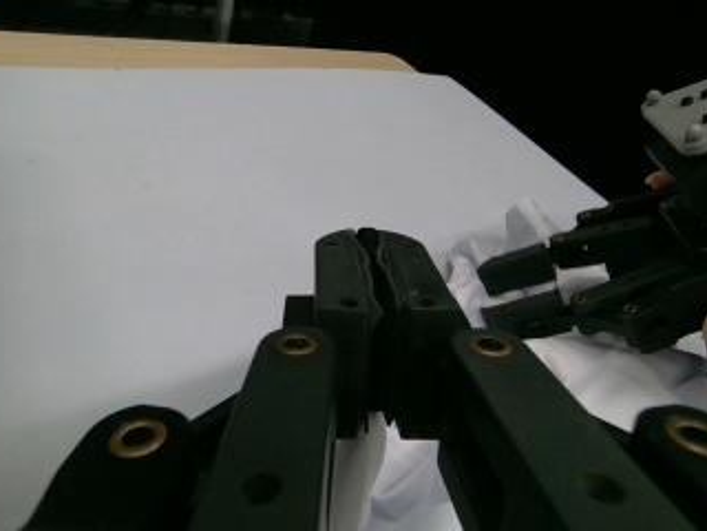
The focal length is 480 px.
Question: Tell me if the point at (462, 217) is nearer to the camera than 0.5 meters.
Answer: yes

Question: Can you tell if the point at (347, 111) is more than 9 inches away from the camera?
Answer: yes

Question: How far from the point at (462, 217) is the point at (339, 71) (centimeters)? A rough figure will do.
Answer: ~22 centimeters

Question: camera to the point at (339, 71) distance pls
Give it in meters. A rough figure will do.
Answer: ~0.50 meters

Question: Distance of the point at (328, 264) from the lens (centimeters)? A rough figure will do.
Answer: ~10 centimeters

